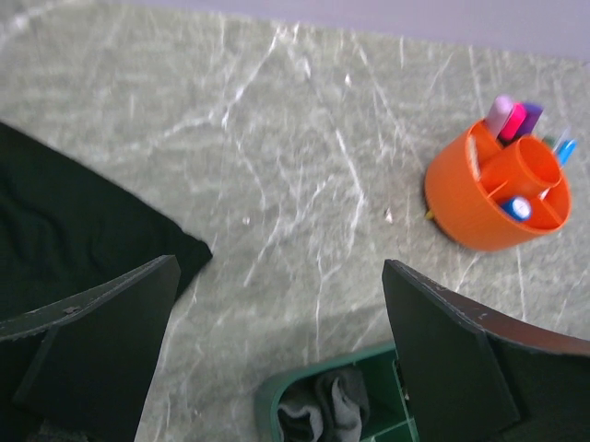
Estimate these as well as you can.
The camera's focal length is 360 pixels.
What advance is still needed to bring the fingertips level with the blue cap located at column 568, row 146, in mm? 260 mm
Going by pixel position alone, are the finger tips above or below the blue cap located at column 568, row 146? below
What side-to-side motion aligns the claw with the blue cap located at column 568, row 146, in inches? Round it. right: 13 in
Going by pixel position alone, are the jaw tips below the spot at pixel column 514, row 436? no
